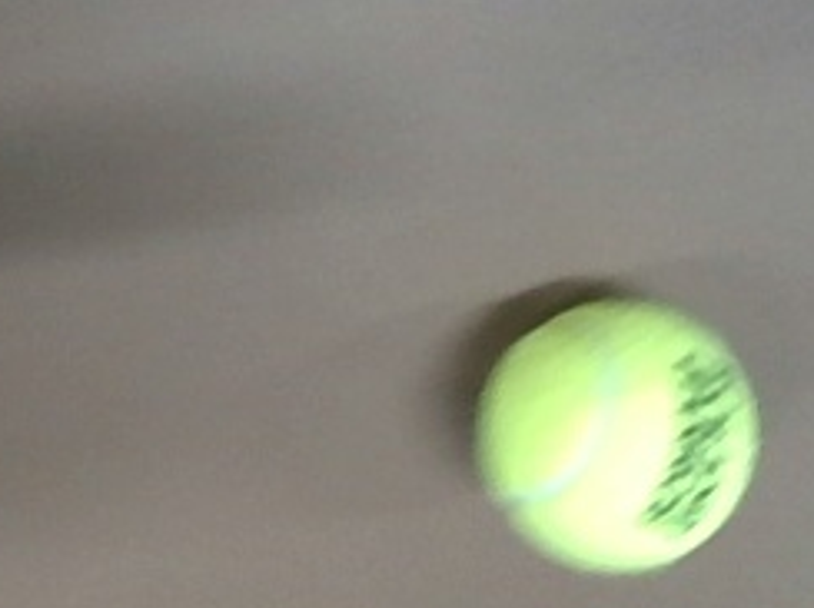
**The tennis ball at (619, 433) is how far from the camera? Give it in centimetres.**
The camera is separated from the tennis ball at (619, 433) by 31.1 centimetres.

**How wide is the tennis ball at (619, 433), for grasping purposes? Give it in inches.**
A grasp on the tennis ball at (619, 433) requires a jaw opening of about 2.8 inches.

